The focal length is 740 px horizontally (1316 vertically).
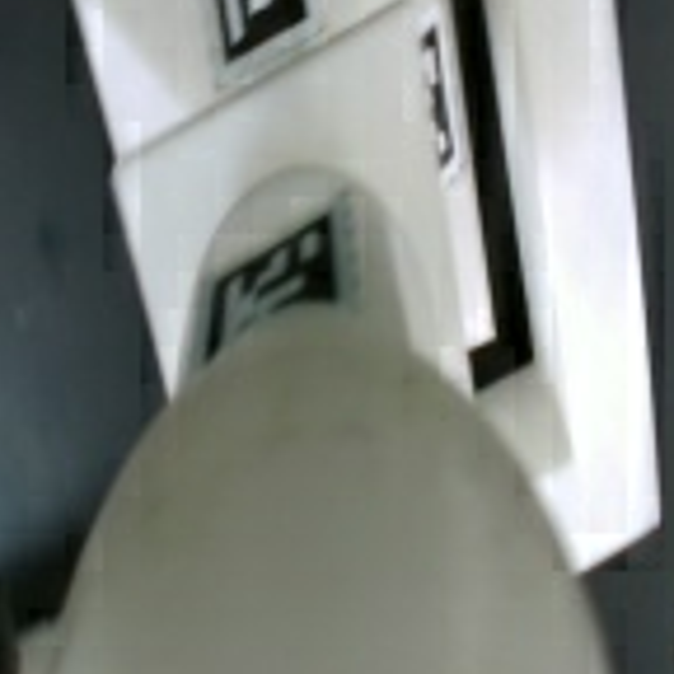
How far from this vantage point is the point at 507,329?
213mm

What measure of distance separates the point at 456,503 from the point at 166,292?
9.7cm

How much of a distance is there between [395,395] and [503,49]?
108mm

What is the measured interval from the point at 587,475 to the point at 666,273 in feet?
0.158

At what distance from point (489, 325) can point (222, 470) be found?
0.133 meters

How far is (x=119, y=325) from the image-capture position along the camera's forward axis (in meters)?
0.202

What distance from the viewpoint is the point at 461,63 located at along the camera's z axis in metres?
0.193

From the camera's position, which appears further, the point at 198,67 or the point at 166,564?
the point at 198,67

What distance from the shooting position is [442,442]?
80mm

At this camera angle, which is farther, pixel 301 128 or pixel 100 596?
pixel 301 128

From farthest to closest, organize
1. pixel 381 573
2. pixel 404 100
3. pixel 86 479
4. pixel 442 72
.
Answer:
pixel 86 479
pixel 442 72
pixel 404 100
pixel 381 573

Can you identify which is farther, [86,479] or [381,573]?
[86,479]

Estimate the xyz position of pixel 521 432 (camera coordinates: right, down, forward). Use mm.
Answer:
(49, 14, 201)

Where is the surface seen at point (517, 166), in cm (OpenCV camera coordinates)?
(4.5, -2.4, 18.5)

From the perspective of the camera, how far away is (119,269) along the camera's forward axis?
0.198 meters

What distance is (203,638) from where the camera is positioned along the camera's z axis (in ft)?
0.233

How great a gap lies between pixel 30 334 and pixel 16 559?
0.139 feet

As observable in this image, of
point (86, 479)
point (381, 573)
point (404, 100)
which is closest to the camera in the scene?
point (381, 573)

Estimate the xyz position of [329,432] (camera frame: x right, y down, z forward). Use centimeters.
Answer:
(-0.1, 0.6, 7.8)

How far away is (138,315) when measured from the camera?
20.2 centimetres

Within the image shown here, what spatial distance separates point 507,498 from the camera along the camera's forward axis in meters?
0.080

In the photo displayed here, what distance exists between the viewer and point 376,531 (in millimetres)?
74

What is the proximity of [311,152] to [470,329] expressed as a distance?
6.2 cm
